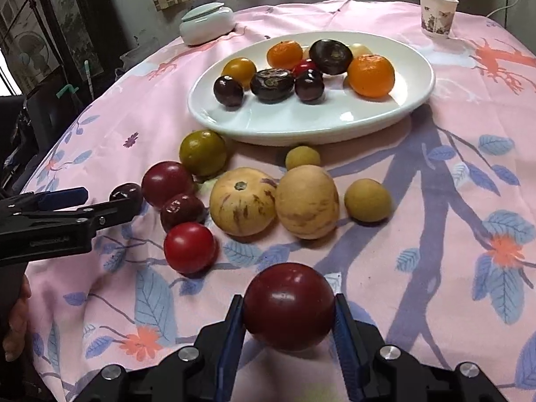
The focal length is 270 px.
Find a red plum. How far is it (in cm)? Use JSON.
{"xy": [288, 305], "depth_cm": 10.1}
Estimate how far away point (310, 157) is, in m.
0.182
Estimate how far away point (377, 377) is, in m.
0.069
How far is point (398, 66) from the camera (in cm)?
24.9
